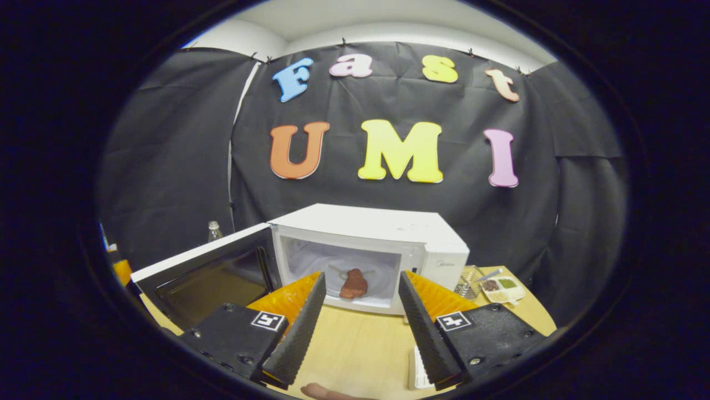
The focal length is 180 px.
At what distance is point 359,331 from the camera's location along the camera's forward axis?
30.3 centimetres

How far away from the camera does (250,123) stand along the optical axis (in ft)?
2.520

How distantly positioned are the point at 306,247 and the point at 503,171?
0.904 metres

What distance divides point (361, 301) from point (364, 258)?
234 mm

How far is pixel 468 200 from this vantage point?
2.171 ft

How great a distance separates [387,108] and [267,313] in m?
0.849

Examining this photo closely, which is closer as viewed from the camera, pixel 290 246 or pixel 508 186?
pixel 290 246

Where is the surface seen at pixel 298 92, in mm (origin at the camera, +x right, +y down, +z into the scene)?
(-306, -667, 724)

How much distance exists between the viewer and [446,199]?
0.687 m

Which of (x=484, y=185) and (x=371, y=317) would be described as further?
(x=484, y=185)

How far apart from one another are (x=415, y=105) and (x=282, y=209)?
2.743 feet

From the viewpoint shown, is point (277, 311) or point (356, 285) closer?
point (277, 311)

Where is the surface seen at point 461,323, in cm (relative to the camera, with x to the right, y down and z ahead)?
(5.1, 6.5, 5.6)

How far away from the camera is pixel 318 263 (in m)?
0.537

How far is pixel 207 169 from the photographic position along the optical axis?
2.173 feet

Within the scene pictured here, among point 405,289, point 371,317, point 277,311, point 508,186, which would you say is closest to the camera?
point 277,311

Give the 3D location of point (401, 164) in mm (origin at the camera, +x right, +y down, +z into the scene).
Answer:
(188, -192, 711)

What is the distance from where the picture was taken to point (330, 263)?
0.546 metres

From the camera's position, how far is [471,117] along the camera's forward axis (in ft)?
2.007

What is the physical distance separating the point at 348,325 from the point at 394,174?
63.2 cm

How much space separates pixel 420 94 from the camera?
2.105 feet

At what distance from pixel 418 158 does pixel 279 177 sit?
0.652m

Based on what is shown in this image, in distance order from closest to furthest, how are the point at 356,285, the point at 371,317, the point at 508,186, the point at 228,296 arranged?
1. the point at 228,296
2. the point at 371,317
3. the point at 356,285
4. the point at 508,186
